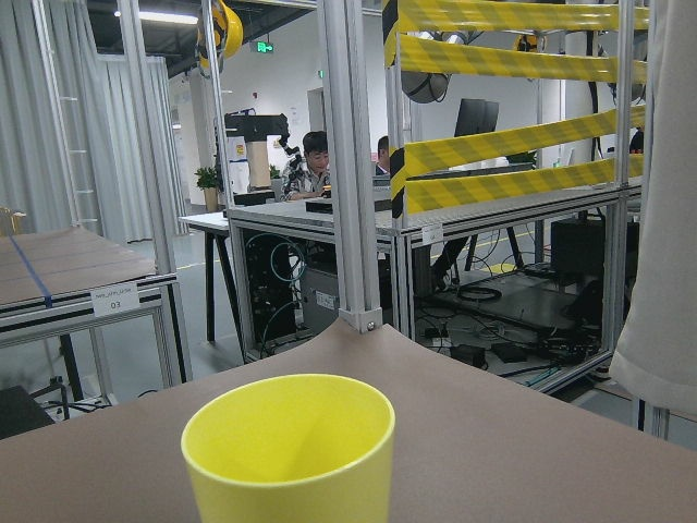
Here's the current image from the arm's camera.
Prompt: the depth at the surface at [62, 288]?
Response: approx. 93.1 centimetres

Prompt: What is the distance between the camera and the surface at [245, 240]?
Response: approx. 228.8 centimetres

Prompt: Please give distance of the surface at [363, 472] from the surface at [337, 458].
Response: approx. 5.9 centimetres

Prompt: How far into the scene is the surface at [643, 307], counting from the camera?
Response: approx. 83.2 centimetres

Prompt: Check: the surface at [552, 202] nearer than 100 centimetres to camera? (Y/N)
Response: N

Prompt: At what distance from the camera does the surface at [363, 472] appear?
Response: approx. 16.4 centimetres

